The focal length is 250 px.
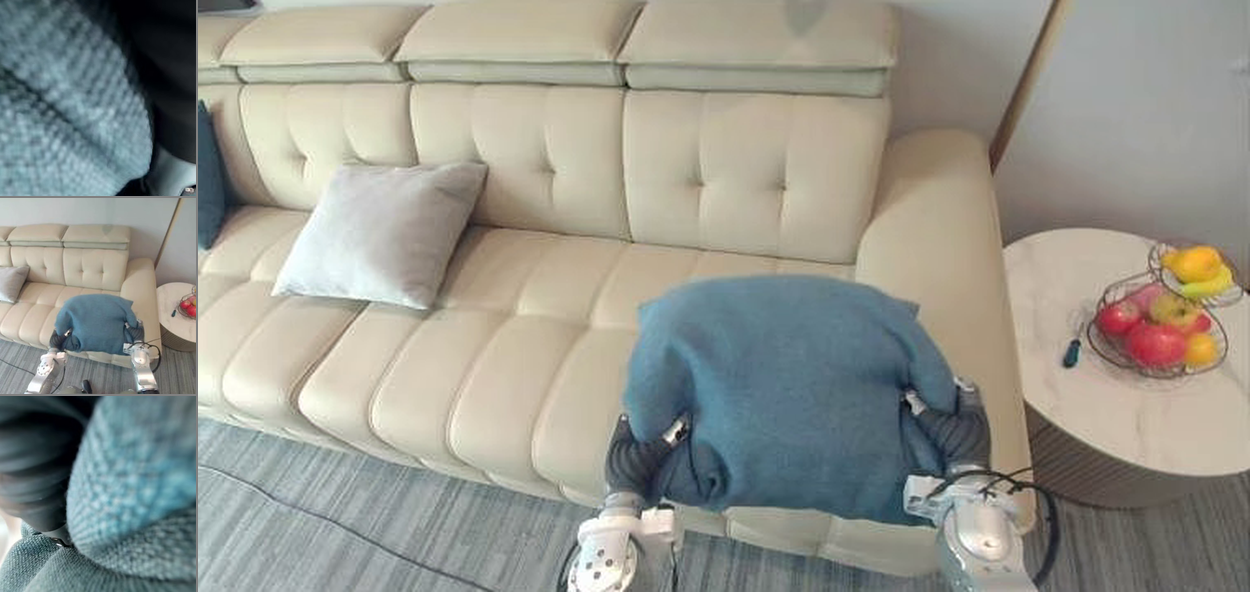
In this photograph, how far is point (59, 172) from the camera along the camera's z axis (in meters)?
0.062

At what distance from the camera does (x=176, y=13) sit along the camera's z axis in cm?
6.0

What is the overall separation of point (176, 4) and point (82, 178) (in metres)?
0.047

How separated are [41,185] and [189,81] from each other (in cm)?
4.5

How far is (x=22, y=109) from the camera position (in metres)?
0.058

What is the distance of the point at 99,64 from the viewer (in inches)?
2.58

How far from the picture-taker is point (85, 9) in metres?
0.067

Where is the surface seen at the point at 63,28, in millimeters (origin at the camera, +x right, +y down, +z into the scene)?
(-8, -17, 64)

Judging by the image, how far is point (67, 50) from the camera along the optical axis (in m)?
0.064

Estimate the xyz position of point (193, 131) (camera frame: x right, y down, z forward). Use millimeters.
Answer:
(26, 9, 67)

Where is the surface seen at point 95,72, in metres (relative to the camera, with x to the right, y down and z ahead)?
(-0.001, -0.006, 0.065)

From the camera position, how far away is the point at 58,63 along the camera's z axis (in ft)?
0.205

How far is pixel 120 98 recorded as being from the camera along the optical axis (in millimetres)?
67

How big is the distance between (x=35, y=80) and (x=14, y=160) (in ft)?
0.064

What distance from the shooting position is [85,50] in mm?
65

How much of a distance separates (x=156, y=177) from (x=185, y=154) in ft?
0.036

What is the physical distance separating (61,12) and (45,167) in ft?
0.127
